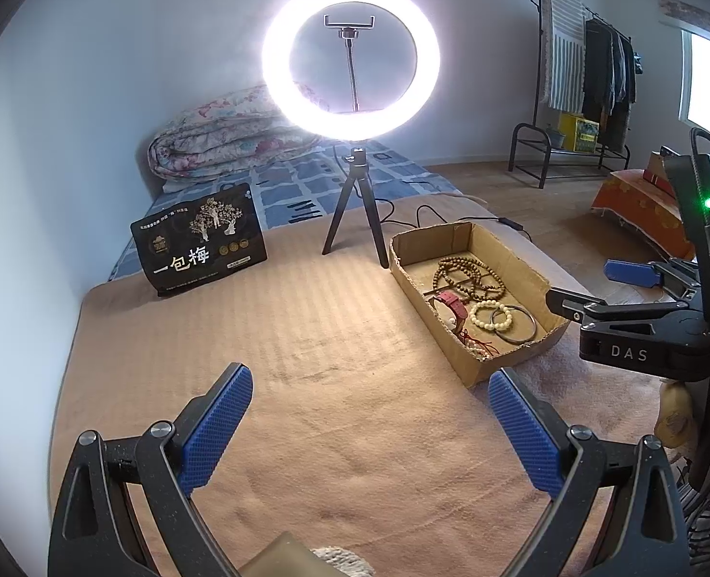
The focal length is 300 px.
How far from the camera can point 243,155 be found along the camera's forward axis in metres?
1.014

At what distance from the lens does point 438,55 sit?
0.324 m

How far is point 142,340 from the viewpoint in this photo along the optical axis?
398 millimetres

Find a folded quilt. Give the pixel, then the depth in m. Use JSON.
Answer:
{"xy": [222, 134], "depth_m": 0.930}

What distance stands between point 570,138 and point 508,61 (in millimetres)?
706

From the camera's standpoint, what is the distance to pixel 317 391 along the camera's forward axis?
0.330 meters

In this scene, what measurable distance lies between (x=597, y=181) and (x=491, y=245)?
2.336 m

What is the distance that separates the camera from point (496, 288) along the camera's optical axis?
42.3 centimetres

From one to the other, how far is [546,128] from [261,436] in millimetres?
2277

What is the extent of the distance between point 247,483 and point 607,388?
45.3 centimetres

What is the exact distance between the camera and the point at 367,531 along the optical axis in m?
0.207

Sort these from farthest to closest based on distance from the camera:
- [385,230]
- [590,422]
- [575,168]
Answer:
[575,168] > [385,230] > [590,422]

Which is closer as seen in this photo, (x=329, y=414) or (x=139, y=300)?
(x=329, y=414)

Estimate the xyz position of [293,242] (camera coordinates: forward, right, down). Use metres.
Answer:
(0.582, -0.123, -0.092)

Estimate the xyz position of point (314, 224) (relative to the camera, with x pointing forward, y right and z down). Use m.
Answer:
(0.630, -0.089, -0.138)

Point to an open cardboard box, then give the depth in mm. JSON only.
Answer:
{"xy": [520, 262], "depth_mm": 392}

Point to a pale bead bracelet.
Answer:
[491,315]

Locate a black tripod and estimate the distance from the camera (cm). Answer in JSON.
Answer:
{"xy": [369, 208], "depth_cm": 48.0}

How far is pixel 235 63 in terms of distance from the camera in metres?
1.090

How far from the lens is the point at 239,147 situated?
0.992 m

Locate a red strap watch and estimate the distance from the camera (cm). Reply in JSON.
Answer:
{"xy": [452, 302], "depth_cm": 34.2}

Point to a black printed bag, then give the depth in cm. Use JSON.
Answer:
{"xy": [199, 240], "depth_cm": 46.8}

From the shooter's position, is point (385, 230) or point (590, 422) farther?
point (385, 230)
